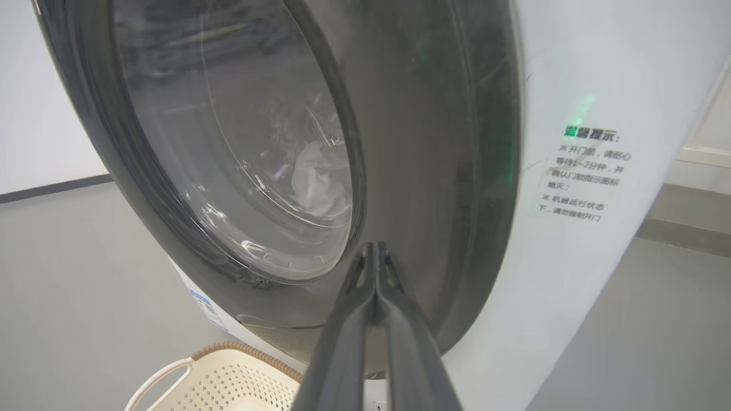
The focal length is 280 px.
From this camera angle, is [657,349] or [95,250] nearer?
[657,349]

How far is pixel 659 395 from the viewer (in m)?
0.449

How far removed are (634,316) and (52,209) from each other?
189.1 centimetres

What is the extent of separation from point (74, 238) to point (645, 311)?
1615mm

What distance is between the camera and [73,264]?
0.776 m

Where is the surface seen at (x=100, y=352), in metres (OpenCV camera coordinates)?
(-0.541, 0.310, 0.551)

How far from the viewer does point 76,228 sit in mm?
929

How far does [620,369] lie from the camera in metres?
0.496

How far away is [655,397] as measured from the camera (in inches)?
17.64

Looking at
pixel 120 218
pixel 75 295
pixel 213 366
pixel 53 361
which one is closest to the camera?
pixel 213 366

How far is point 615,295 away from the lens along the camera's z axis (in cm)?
64.5

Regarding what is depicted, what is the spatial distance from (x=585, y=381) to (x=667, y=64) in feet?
2.037

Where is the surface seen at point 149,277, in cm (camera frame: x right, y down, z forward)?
(-56.9, 20.0, 73.6)

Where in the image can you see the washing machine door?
(434, 143)

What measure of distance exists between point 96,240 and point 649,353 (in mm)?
1477

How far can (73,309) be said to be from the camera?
0.643m

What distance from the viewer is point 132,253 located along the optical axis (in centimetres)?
81.1

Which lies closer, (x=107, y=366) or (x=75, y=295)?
(x=107, y=366)
